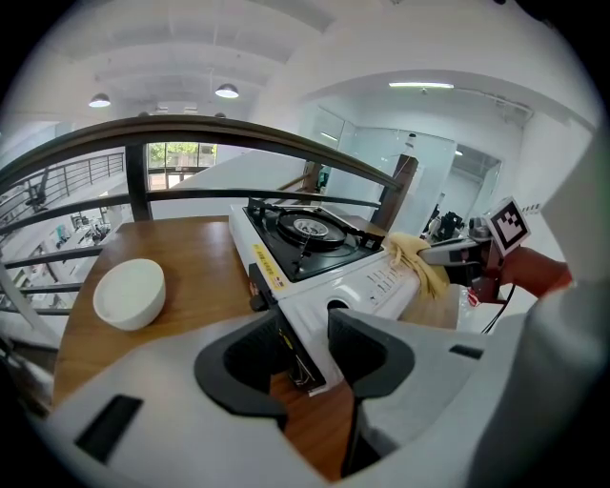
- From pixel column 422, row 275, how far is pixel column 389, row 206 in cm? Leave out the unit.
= 121.0
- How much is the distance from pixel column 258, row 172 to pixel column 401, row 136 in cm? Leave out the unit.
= 329.6
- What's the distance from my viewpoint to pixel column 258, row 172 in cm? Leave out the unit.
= 198.1
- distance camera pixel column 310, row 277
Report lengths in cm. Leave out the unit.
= 15.3
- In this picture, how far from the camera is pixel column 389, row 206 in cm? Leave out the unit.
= 118.3
